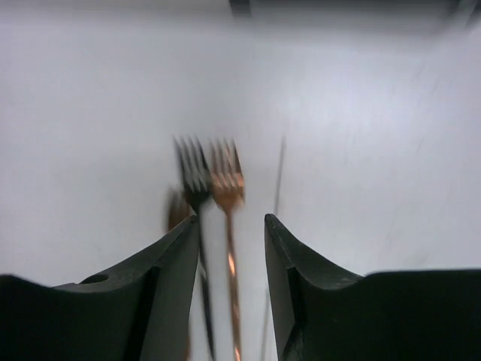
How far back from the lens is the gold fork located at (228,178)?

25 centimeters

How far ahead, along the approach direction, is the dark fork located at (194,169) from the gripper fingers?

9 centimeters

distance left right from fingers to the dark fork located at (194,169)?

left: 4 centimeters

Are you pointing at the gold fork located at (228,178) closely enough that the miss is under 3 centimeters? Return a boolean.

false

